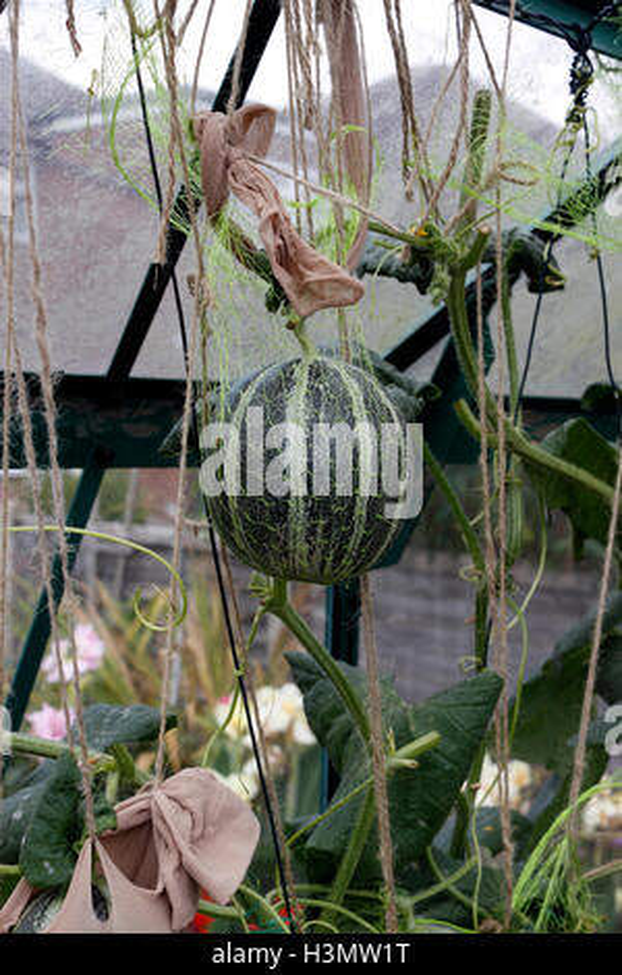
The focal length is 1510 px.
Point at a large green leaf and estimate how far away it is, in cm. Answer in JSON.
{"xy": [405, 785], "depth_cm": 108.0}
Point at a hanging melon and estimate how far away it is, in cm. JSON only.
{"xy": [305, 469], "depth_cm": 88.4}
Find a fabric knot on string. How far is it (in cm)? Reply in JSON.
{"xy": [268, 206], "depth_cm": 86.8}
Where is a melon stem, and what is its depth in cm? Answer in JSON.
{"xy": [318, 654], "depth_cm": 112.0}
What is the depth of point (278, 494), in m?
0.887
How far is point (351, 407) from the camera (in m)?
0.898
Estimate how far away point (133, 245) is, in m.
1.371
